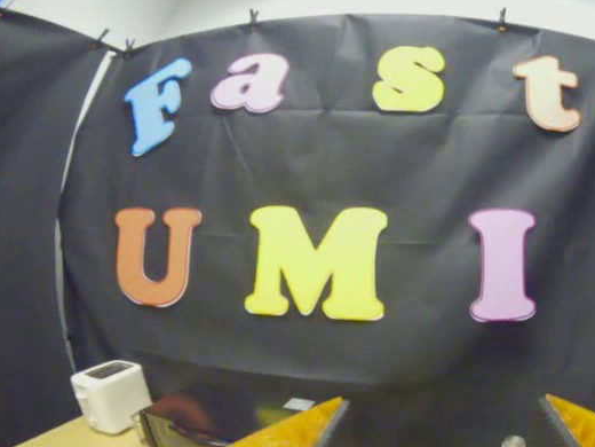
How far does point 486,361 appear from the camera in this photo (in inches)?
29.14

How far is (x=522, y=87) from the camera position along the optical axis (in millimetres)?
820

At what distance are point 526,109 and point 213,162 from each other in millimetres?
884

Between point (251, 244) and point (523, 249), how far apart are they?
695mm

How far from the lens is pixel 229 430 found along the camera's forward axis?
544 mm

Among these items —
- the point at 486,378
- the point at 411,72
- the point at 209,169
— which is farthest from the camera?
the point at 209,169

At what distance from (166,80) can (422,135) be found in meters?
0.92

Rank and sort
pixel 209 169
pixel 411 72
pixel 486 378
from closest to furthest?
pixel 486 378 < pixel 411 72 < pixel 209 169

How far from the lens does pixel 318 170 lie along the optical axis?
959mm

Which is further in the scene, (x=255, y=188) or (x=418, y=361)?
(x=255, y=188)

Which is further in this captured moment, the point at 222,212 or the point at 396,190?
the point at 222,212

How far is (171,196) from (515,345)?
1058mm

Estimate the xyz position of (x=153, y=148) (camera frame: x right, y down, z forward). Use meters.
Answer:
(-0.497, -0.279, 1.119)

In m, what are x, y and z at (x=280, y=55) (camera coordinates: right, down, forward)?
(-0.105, -0.585, 1.040)

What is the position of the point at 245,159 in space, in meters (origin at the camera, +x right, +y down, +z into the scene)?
(-0.156, -0.200, 1.021)

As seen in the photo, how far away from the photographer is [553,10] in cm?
80.1

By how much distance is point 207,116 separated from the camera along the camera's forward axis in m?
1.08

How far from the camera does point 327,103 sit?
38.40 inches

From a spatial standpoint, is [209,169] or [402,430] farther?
[209,169]

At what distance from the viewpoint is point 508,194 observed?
79.1 cm

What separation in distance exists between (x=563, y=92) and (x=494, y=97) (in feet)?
0.69

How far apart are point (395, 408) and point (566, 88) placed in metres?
1.11

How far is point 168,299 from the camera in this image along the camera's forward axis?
3.301 feet
